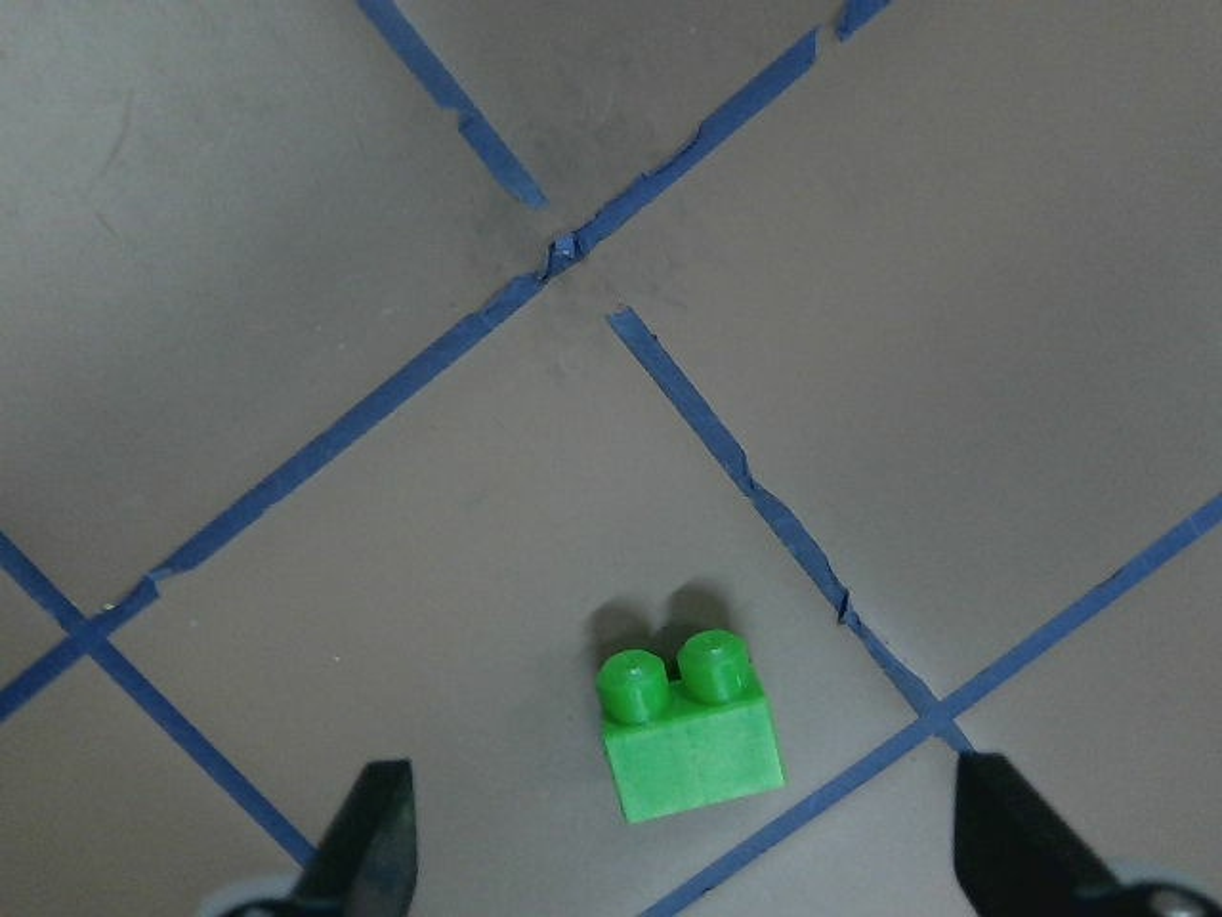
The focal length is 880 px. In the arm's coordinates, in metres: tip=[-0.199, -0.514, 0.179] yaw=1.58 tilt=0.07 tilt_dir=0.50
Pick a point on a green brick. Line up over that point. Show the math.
Green brick: at (688, 736)
Going straight down, the gripper lands at: (631, 535)
Error right in the picture ≈ 0.017 m
Error up in the picture ≈ -0.068 m
Picture right, in the arm's axes = (cos(yaw), sin(yaw)) = (cos(1.58), sin(1.58)) = (-0.009, 1.000)
Picture up, in the arm's axes = (-sin(yaw), cos(yaw)) = (-1.000, -0.009)
Move = error right × picture right + error up × picture up = 0.017 × (-0.009, 1.000) + (-0.068) × (-1.000, -0.009) = (0.068, 0.018) m
Goal = tip + move = (-0.199, -0.514) + (0.068, 0.018) = (-0.131, -0.496) m
Distance to move = √(0.068² + 0.018²) = 0.070 m
Lined up already (within 0.02 m)? 0.070 ≥ 0.02, so no
